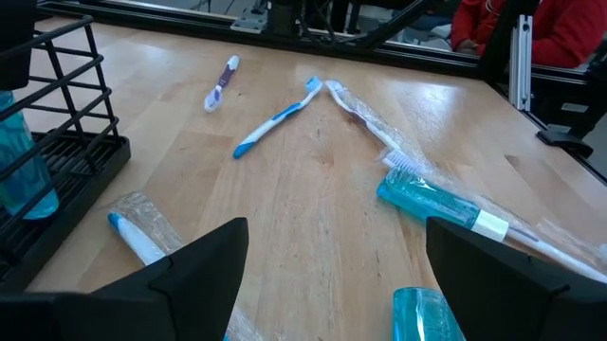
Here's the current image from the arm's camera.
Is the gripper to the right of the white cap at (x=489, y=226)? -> no
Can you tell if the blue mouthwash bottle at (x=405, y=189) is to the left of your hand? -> no
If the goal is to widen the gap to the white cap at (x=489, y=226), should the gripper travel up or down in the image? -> up
